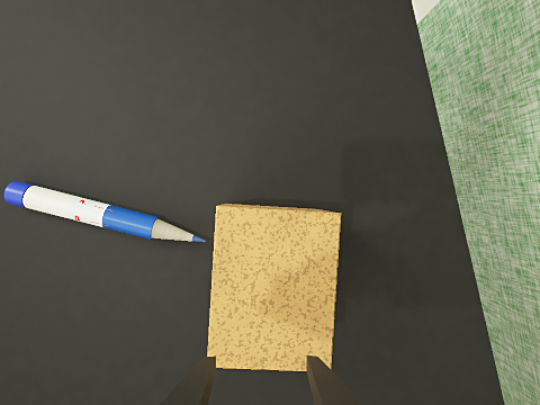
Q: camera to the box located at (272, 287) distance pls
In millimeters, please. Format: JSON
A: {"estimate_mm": 162}
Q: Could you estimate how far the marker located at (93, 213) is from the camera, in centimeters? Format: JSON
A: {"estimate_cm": 20.3}
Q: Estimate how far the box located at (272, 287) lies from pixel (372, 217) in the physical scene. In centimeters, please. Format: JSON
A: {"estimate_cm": 10.1}
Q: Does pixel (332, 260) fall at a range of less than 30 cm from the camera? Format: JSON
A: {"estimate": true}
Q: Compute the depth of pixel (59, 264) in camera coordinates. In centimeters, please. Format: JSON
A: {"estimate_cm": 21.7}
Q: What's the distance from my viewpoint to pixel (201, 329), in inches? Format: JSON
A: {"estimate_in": 8.8}
